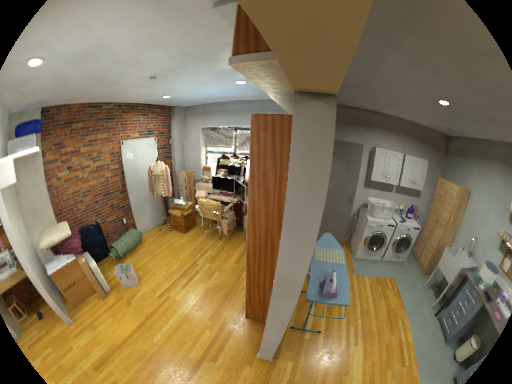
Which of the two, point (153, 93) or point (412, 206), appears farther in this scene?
point (412, 206)

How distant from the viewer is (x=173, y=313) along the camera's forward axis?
5.175 ft

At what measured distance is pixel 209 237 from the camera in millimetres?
3305

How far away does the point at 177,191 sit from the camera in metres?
3.792

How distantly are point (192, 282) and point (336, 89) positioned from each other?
8.703ft

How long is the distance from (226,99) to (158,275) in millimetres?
3439

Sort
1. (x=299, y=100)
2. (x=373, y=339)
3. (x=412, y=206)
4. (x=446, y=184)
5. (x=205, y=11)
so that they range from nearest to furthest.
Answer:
(x=299, y=100)
(x=205, y=11)
(x=373, y=339)
(x=446, y=184)
(x=412, y=206)

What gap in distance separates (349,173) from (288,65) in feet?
9.555

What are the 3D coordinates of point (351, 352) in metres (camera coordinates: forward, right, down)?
(1.078, 1.065, 1.790)

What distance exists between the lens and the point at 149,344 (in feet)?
3.519

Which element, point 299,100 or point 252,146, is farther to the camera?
point 252,146

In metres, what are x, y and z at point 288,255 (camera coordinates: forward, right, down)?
(0.660, 0.133, 0.261)

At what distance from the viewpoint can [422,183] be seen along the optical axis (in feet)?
7.102

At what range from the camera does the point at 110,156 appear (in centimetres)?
222.8

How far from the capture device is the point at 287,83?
2.544 feet

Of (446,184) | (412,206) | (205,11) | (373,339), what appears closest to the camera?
(205,11)

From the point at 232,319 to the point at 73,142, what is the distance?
11.270 feet

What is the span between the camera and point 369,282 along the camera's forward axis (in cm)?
208.9

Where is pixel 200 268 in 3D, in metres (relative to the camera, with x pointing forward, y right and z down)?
(2.447, -0.887, 1.223)

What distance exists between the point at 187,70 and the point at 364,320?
12.082 feet

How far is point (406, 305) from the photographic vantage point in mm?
1445

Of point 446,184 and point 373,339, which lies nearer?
point 373,339

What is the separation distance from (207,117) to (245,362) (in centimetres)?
430.1
